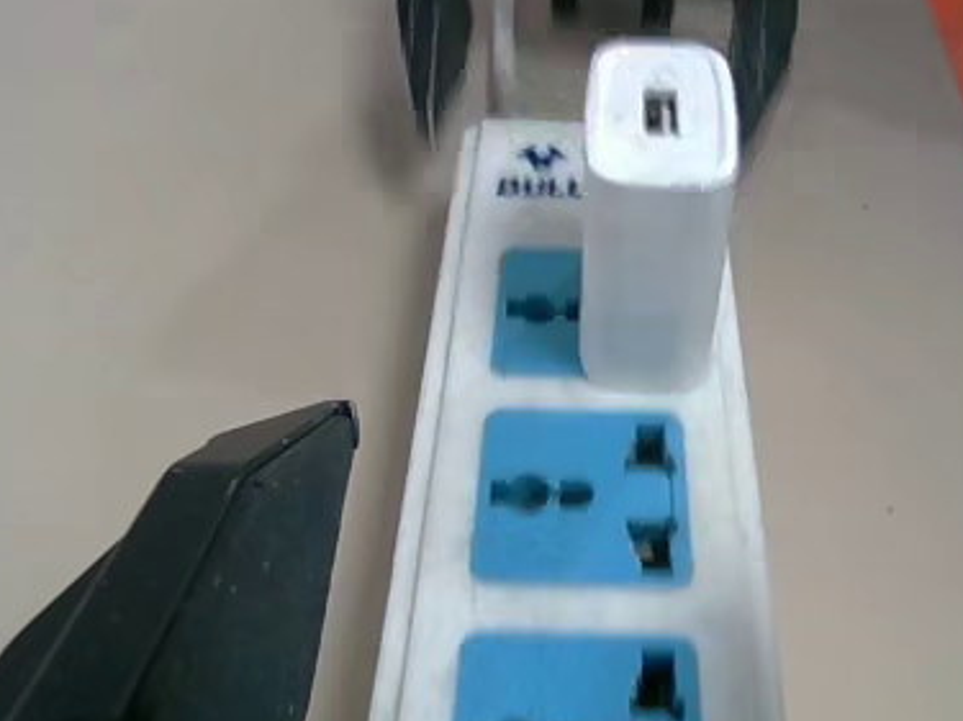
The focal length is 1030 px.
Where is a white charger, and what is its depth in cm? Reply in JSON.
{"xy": [658, 188], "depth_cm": 14.6}
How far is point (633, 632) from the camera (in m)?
0.142
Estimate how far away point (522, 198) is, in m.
0.203
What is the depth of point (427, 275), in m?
0.237
